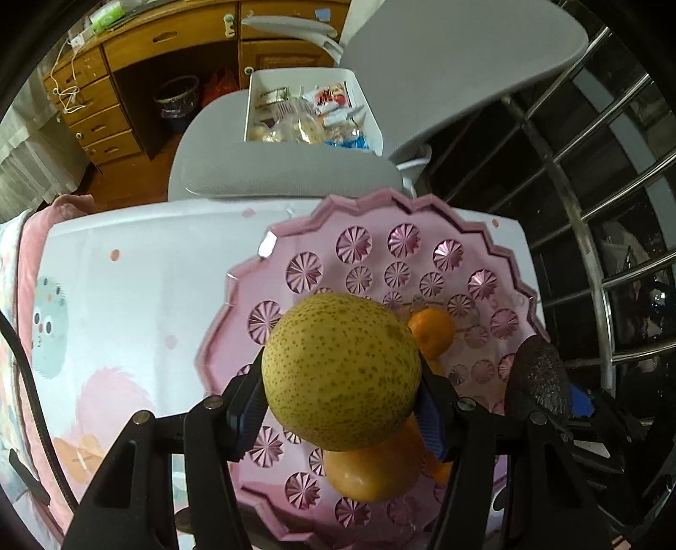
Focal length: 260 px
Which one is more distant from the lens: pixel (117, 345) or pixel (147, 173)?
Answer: pixel (147, 173)
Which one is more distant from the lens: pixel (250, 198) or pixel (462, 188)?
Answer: pixel (462, 188)
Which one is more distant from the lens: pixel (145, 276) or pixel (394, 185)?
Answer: pixel (394, 185)
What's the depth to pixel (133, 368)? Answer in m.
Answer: 0.172
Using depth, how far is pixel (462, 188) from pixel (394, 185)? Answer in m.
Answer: 0.444
